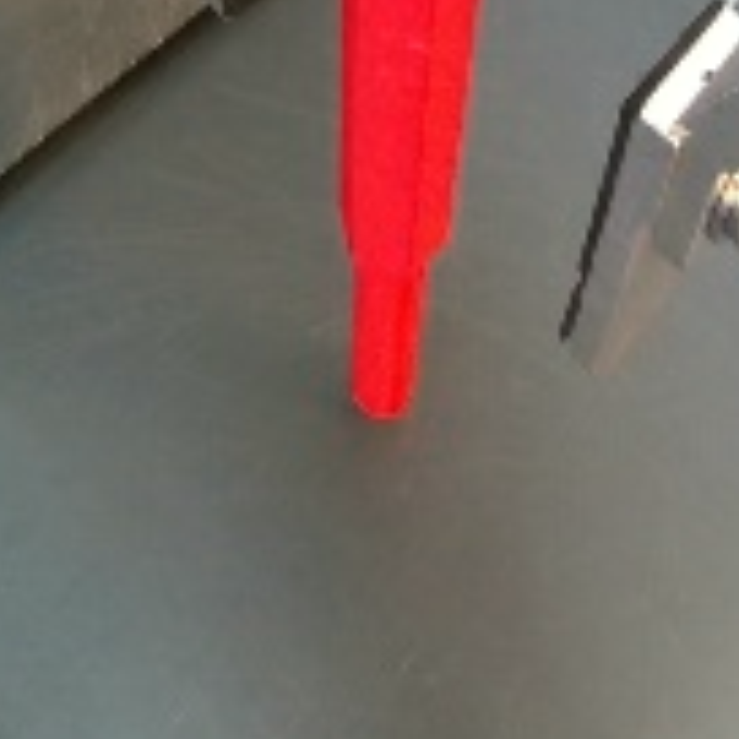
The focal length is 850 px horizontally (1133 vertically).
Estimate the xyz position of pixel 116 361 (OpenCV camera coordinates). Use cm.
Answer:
(-6.2, -0.2, 20.7)

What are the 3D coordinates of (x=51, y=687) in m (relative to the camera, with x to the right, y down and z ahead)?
(-0.064, 0.048, 0.174)

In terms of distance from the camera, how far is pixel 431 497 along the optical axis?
195 mm

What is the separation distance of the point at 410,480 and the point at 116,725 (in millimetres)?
73

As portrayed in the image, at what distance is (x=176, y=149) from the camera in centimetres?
23.7

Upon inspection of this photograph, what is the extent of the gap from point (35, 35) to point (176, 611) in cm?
12.4

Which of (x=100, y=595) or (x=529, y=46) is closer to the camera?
(x=100, y=595)

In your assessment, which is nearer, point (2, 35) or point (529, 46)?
point (2, 35)

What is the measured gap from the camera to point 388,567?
0.19 metres

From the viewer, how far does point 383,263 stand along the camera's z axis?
0.536 feet

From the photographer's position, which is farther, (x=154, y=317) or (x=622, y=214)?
(x=154, y=317)

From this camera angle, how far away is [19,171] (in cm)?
23.2

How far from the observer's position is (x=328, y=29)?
0.26 meters

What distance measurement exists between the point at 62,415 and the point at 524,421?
0.11 meters

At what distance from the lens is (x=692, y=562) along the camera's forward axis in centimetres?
19.1

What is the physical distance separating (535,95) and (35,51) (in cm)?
14.2

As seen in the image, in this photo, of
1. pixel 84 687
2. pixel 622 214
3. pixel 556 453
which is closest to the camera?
pixel 622 214

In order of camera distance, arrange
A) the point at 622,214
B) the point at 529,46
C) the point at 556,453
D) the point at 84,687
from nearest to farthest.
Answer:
1. the point at 622,214
2. the point at 84,687
3. the point at 556,453
4. the point at 529,46

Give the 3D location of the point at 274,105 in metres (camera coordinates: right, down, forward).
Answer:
(-0.028, -0.058, 0.246)

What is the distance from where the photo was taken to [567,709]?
17.6 centimetres

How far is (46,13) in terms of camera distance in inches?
8.83

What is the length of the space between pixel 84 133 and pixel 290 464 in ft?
0.33

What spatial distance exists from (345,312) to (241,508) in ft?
0.15
